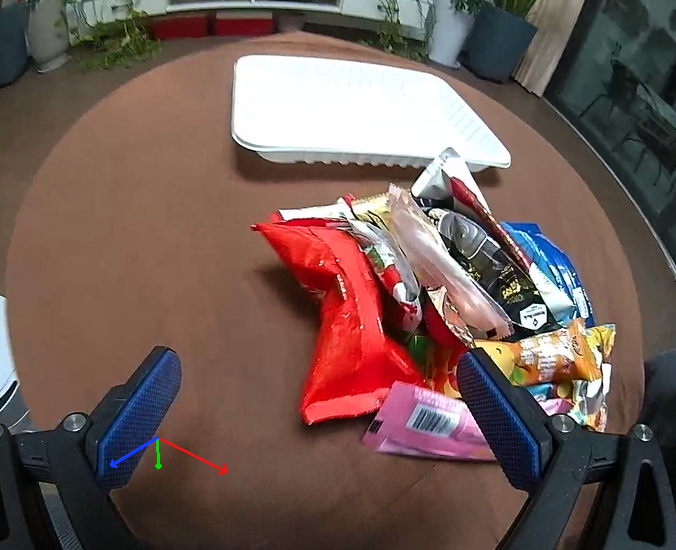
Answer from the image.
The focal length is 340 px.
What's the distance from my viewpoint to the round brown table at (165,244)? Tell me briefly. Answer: Close to 22.7 cm.
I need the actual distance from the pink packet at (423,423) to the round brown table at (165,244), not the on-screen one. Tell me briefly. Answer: Close to 21.0 cm.
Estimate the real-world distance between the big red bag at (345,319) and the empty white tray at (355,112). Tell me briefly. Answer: That's roughly 30.1 cm.
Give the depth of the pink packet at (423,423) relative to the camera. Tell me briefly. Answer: Estimated at 16.3 cm.
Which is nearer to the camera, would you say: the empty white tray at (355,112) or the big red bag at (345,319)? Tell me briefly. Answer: Going with the big red bag.
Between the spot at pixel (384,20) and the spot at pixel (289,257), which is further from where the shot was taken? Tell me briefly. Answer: Probably the spot at pixel (384,20).
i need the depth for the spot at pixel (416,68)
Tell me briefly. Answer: Close to 51.7 cm.
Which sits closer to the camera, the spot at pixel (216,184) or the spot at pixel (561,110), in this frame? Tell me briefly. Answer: Pretty sure it's the spot at pixel (216,184).
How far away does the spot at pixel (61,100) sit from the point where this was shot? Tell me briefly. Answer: Somewhere near 110.2 cm.
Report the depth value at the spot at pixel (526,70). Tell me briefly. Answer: Around 201.8 cm.
